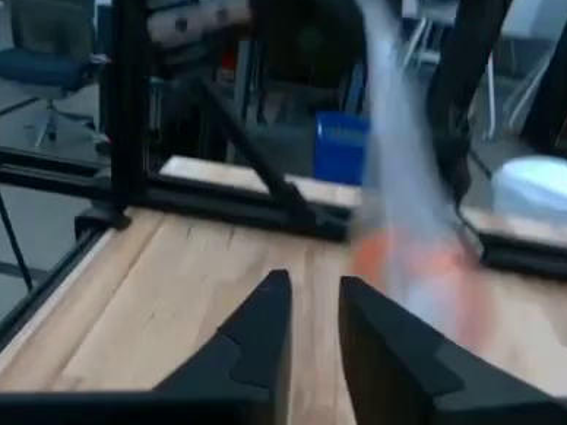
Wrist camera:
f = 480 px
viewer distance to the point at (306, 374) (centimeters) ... 38.2
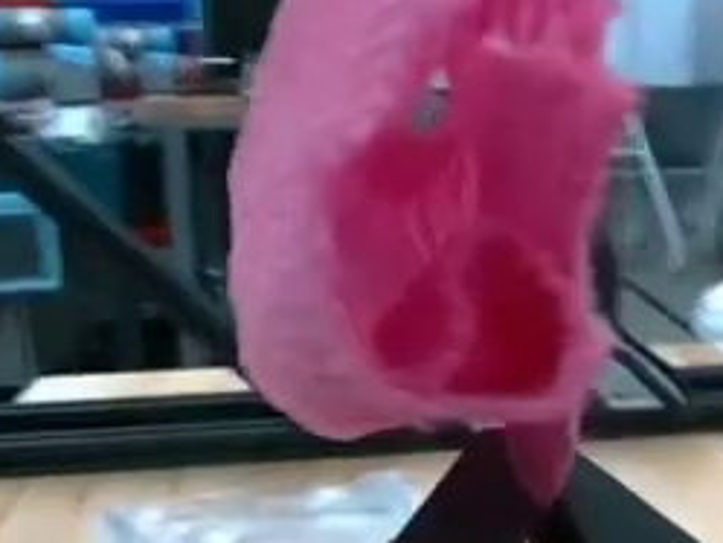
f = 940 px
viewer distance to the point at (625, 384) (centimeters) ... 57.5
